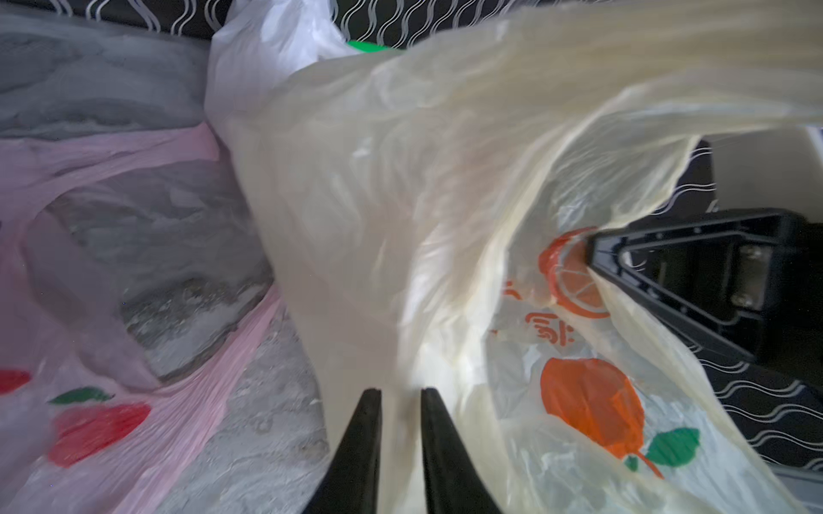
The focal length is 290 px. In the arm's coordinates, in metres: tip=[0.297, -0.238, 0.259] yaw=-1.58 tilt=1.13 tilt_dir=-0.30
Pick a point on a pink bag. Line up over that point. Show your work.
Pink bag: at (101, 434)
Spot straight below the gripper: (396, 407)
Gap right in the image: about -0.117 m
Gap up in the image: about -0.005 m
Image right, in the arm's axes = (cos(yaw), sin(yaw)) = (cos(-1.58), sin(-1.58)) = (-0.009, -1.000)
Image up, in the arm's axes = (-sin(yaw), cos(yaw)) = (1.000, -0.009)
Move = gap right * image right + gap up * image up = -0.117 * (-0.009, -1.000) + (-0.005) * (1.000, -0.009) = (-0.004, 0.117) m
Target = tip + move = (0.297, -0.238) + (-0.004, 0.117) = (0.293, -0.121) m
Distance to move = sqrt((-0.004)^2 + 0.117^2) = 0.117 m
Lined up already (within 0.02 m)? 0.117 >= 0.02, so no
